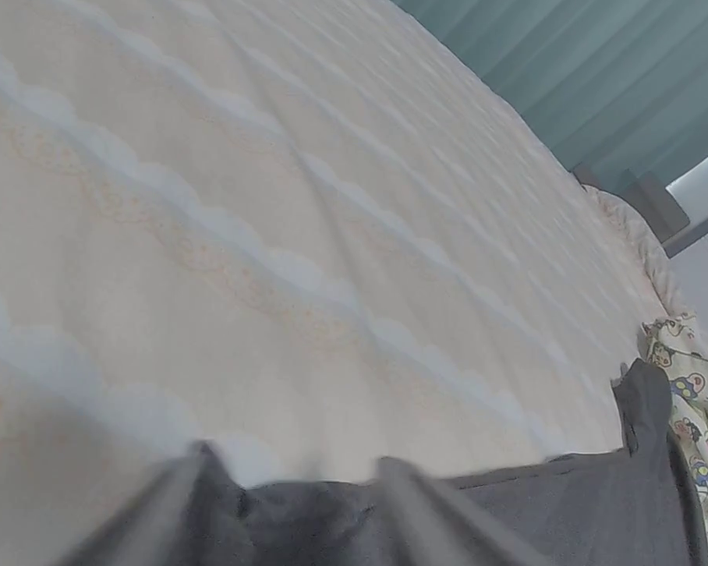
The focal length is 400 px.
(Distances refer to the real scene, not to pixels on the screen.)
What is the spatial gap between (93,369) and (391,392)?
0.367 feet

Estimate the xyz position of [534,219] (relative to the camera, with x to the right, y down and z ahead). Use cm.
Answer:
(23.1, -7.8, 50.0)

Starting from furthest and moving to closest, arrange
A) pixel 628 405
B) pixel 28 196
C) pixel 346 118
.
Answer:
pixel 628 405, pixel 346 118, pixel 28 196

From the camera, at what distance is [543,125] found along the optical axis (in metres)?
1.537

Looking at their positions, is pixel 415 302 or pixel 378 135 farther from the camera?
pixel 378 135

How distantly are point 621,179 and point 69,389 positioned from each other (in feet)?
7.017

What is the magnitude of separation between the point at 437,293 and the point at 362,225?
5.8 cm

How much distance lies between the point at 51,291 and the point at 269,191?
0.106 m

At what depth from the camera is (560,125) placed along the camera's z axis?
5.027 feet

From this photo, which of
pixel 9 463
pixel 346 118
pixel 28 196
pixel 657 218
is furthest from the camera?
pixel 657 218

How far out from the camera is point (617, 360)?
450 mm

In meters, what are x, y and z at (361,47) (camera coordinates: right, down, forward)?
(0.015, -0.267, 0.421)

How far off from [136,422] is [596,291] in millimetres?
612

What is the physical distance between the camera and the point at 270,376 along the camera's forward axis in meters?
0.129

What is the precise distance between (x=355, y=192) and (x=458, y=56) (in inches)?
56.45

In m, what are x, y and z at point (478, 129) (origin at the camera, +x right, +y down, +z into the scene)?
(0.189, -0.223, 0.573)

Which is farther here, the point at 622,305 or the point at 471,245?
the point at 622,305

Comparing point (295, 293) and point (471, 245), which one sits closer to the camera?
point (295, 293)

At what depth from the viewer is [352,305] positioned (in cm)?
17.5

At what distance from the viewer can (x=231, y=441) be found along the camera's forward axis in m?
0.108

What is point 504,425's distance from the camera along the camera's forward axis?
0.209 metres

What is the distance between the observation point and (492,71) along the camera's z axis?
4.575ft

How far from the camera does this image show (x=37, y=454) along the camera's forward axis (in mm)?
71
